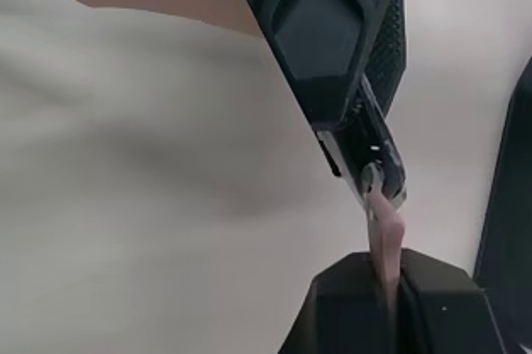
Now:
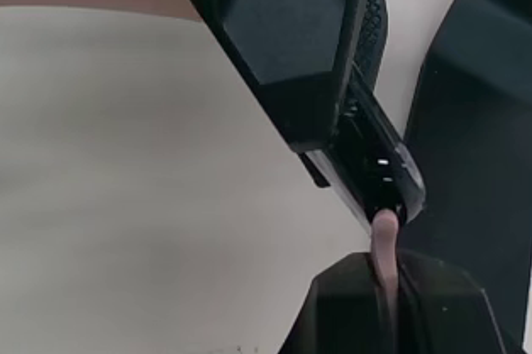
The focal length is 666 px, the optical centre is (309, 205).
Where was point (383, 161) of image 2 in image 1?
moved
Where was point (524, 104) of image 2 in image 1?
out of view
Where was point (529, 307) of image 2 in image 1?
out of view
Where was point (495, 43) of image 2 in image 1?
out of view
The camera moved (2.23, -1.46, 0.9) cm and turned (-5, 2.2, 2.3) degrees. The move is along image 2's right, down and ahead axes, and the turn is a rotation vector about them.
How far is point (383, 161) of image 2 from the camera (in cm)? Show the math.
In image 1: it moved, so can't triangulate
Estimated depth ≈ 9.6 cm
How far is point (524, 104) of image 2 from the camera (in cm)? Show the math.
In image 1: out of view, so can't triangulate
Estimated depth ≈ 24.1 cm
